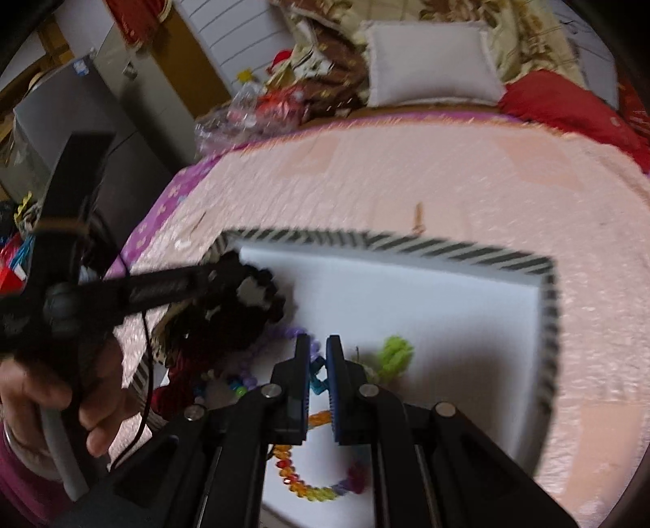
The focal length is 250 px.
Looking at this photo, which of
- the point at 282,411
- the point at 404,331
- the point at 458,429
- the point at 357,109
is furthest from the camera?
the point at 357,109

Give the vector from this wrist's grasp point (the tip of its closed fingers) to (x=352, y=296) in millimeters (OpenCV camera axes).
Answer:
(30, -21, 70)

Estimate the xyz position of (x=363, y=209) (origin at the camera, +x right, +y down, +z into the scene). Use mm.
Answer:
(55, -76, 267)

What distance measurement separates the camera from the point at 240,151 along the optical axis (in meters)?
0.59

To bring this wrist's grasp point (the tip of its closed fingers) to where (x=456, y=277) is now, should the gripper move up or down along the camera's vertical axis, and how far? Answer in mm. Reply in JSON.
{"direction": "up", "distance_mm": 37}

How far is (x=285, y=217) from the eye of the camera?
316mm

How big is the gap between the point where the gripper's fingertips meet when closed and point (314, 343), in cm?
5.7

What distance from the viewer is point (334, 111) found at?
627 mm

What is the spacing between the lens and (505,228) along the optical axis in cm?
17.8

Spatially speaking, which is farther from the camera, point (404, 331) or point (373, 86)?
point (373, 86)

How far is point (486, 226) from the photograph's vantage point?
0.619 feet

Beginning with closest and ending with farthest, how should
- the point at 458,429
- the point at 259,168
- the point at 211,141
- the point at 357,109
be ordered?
the point at 458,429
the point at 259,168
the point at 357,109
the point at 211,141

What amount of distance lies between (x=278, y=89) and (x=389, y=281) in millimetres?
874

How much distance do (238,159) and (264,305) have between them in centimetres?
51.0

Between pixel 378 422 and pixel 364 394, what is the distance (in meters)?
0.01

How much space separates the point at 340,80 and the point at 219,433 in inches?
31.50

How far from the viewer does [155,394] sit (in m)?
0.18

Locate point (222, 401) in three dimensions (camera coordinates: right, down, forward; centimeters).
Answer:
(-7.9, 10.6, 18.4)

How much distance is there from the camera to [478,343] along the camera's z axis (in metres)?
0.14

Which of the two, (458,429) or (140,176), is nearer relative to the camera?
(458,429)

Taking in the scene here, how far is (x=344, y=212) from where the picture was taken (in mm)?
276

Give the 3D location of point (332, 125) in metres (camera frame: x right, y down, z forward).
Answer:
(0.040, -0.329, 0.465)

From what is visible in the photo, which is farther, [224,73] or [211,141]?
[224,73]

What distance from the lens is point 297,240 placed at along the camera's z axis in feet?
0.77

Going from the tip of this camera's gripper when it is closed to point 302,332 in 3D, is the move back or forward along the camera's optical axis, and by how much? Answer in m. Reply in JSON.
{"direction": "forward", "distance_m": 0.067}

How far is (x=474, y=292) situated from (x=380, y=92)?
0.67 meters

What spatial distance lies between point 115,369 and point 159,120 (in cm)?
175.8
